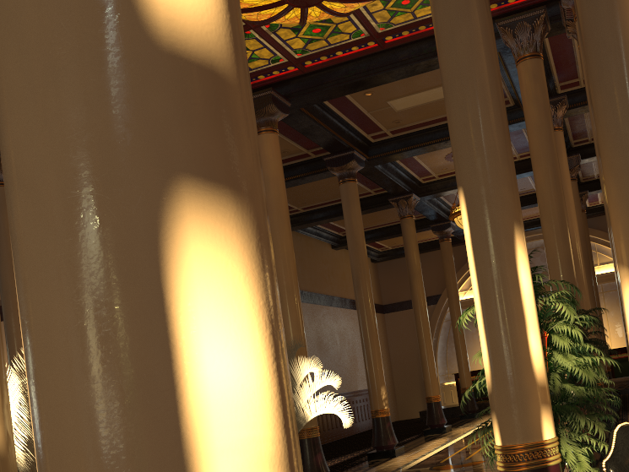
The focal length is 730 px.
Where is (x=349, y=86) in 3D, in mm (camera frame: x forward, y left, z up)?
(11526, -524, 2221)

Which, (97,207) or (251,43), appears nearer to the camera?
(97,207)

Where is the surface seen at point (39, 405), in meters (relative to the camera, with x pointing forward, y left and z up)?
(0.94, 0.34, -0.21)

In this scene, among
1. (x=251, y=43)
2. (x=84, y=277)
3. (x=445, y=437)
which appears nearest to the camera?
(x=84, y=277)

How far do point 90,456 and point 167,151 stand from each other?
38 cm

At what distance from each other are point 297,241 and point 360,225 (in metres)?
7.04

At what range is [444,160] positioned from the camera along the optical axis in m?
16.9

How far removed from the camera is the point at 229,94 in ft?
3.42

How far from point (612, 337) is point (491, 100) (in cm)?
2185

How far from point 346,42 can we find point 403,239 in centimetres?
804

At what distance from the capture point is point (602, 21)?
4081 mm

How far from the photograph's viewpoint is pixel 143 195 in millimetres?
930

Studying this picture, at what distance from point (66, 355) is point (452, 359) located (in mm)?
25831

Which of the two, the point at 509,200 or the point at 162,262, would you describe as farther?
the point at 509,200

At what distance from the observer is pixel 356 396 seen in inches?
901

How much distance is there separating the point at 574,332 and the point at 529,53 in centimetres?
601

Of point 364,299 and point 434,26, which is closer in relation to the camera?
point 434,26

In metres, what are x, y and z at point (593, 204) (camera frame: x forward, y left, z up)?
(23.86, -9.20, 1.07)

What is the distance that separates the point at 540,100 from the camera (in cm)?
978

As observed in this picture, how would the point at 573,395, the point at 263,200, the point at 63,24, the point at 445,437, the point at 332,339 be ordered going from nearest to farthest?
the point at 63,24, the point at 263,200, the point at 573,395, the point at 445,437, the point at 332,339

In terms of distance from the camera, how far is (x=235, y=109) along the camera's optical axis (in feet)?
3.43

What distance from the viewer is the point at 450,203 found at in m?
21.0

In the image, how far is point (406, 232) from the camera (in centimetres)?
1809
